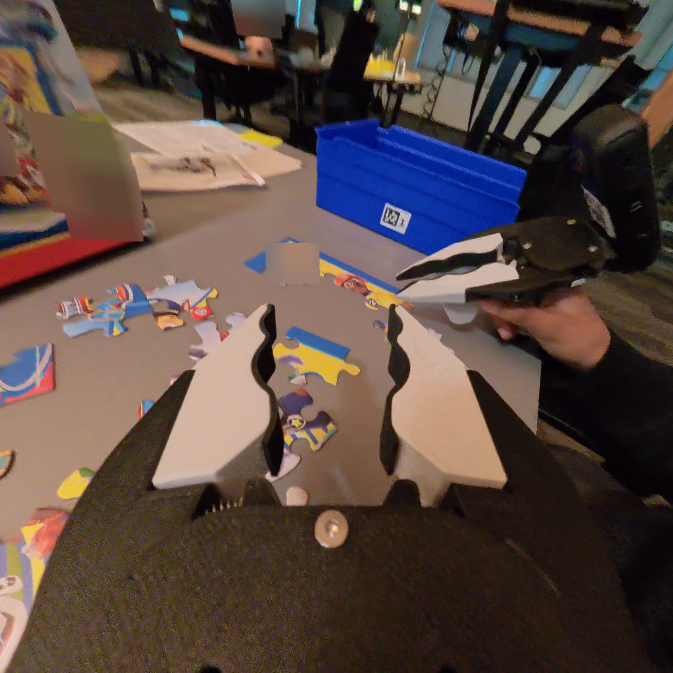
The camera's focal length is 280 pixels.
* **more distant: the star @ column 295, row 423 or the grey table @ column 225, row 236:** The grey table
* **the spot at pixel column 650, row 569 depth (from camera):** 18.0 cm
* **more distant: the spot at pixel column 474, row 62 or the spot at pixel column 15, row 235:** The spot at pixel column 474, row 62
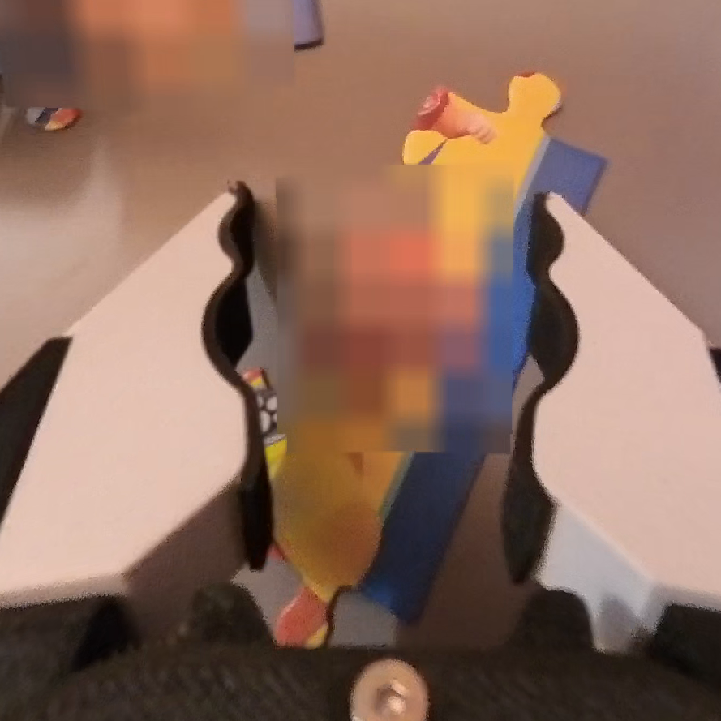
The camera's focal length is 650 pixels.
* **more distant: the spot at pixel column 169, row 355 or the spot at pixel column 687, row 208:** The spot at pixel column 687, row 208
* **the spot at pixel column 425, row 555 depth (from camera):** 15.1 cm
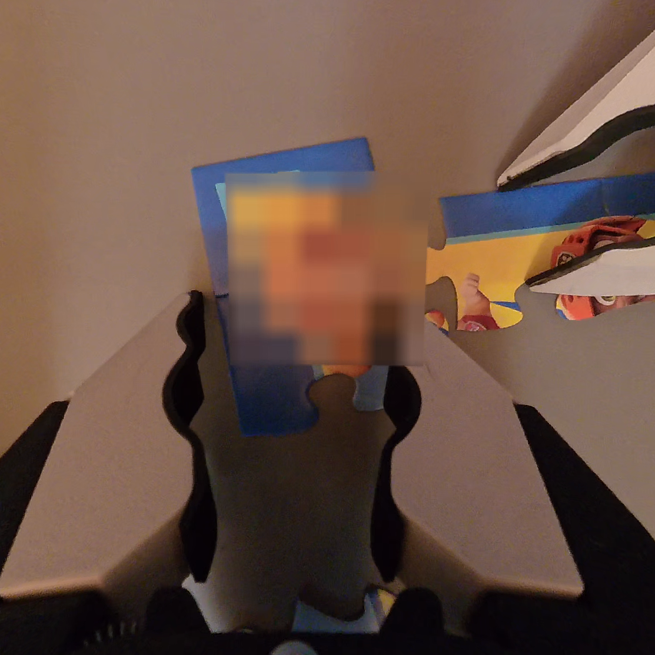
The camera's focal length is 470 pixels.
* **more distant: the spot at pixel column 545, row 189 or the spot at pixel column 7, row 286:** The spot at pixel column 545, row 189
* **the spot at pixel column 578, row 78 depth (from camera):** 17.4 cm
